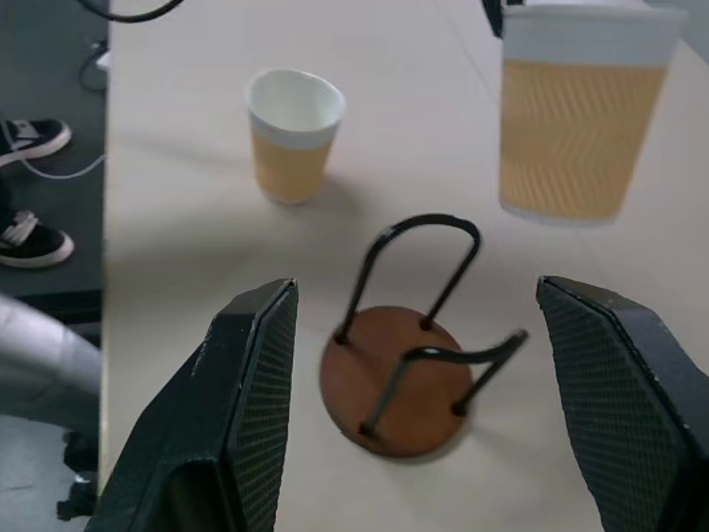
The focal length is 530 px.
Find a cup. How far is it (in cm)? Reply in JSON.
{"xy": [296, 110], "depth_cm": 41.4}
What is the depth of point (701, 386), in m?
0.065
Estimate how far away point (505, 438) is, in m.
0.352
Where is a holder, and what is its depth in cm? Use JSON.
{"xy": [432, 400], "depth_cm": 35.1}
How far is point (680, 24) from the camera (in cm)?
20.2
